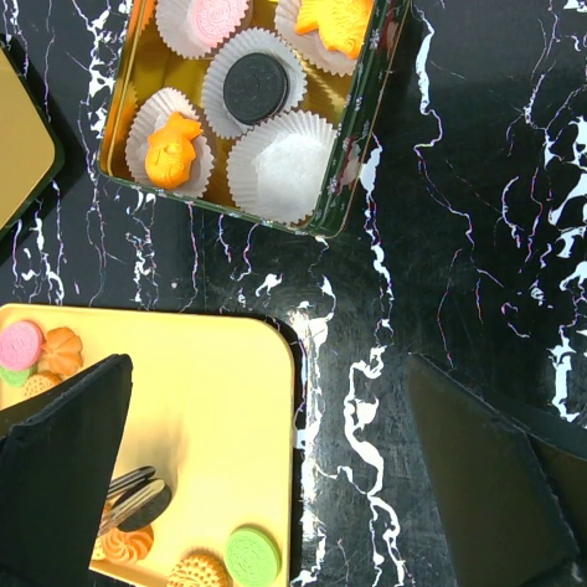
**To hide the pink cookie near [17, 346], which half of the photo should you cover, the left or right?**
Left.

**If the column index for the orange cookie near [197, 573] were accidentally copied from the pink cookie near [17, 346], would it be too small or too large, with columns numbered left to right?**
Too small.

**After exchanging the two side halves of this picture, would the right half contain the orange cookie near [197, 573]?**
Yes.

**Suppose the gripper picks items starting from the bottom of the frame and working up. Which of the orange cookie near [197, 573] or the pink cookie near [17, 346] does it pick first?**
The orange cookie.

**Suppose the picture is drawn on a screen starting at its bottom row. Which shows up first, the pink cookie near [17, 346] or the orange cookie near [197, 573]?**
The orange cookie.

